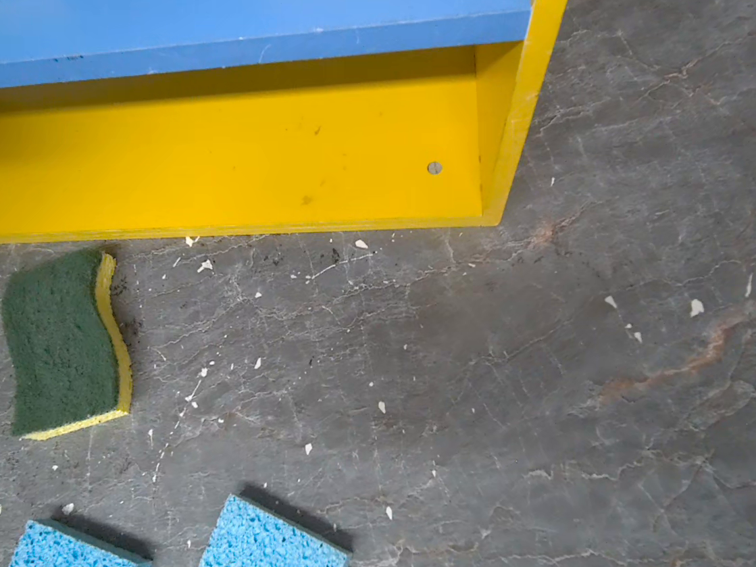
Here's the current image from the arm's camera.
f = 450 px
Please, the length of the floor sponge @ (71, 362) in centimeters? 11.2 cm
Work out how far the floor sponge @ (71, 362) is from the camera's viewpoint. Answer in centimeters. 28.7 cm
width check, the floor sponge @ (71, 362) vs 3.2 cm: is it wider Yes
